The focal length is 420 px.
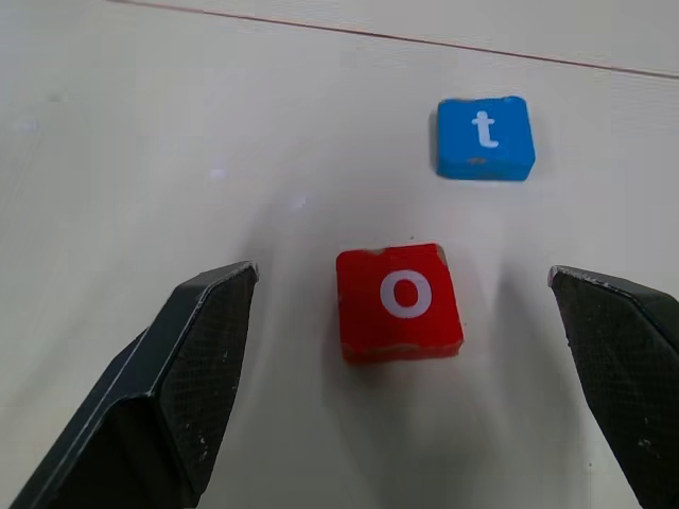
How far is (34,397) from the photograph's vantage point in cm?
11.0

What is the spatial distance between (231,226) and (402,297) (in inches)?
2.43

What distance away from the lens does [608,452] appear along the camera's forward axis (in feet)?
0.310

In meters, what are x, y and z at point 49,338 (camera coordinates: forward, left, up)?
(0.118, 0.081, -0.024)

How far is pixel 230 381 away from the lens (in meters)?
0.083

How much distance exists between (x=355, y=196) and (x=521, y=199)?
0.175ft

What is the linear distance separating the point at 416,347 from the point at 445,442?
2.4cm

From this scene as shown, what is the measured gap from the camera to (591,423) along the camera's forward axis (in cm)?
9.8

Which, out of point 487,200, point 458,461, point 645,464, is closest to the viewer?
point 645,464

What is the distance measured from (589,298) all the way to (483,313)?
0.104ft

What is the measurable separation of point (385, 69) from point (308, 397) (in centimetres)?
13.4

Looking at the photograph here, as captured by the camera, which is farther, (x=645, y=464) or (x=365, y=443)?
(x=365, y=443)

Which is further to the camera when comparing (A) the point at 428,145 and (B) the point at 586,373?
(A) the point at 428,145

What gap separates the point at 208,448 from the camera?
0.072m

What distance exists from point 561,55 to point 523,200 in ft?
0.256

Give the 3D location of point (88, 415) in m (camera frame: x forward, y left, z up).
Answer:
(0.055, 0.033, -0.022)

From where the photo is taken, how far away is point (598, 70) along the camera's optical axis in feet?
0.538

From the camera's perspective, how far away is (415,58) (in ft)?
0.573

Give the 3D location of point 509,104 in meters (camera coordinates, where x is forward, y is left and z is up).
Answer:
(0.140, -0.059, 0.050)

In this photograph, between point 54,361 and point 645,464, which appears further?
point 54,361

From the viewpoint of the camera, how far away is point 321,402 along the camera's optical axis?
105mm

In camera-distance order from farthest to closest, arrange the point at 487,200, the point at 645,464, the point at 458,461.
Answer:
the point at 487,200 > the point at 458,461 > the point at 645,464

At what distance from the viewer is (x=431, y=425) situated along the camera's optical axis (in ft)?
0.332
